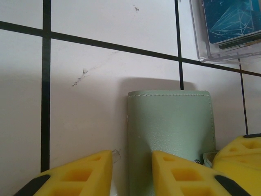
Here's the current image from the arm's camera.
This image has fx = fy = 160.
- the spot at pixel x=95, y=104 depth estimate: 9.5 cm
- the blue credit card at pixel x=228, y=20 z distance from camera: 13.6 cm
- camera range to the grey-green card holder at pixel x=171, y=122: 10.2 cm
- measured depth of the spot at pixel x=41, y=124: 8.0 cm
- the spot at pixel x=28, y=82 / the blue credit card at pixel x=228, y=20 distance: 15.7 cm
